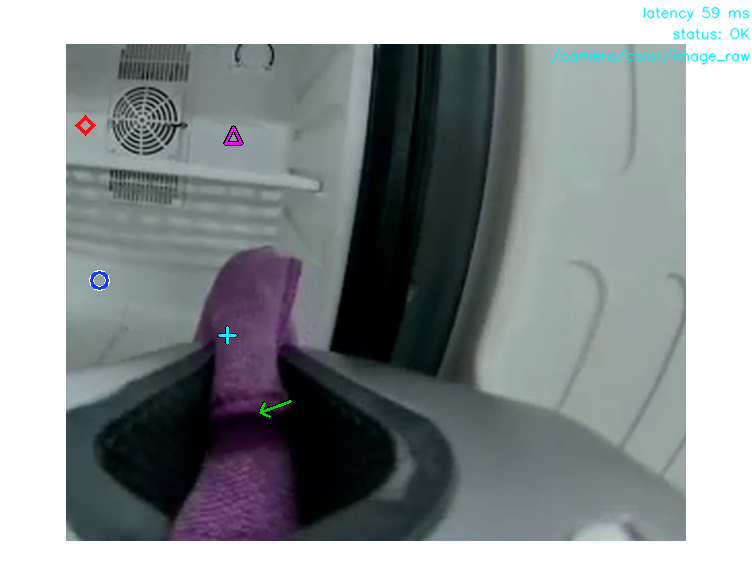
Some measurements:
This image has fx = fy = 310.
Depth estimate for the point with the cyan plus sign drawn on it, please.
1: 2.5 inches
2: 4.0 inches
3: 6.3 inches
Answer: 2
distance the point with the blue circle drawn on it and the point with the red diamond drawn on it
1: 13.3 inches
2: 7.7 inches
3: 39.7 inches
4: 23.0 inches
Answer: 2
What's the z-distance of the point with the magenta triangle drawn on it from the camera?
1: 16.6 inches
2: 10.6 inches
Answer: 2
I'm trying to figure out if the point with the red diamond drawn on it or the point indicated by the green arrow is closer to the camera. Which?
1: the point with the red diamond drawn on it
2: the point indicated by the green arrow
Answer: 2
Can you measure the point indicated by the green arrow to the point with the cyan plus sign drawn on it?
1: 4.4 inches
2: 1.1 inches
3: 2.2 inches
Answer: 2
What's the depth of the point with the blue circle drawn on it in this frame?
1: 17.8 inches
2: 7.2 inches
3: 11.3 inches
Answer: 3
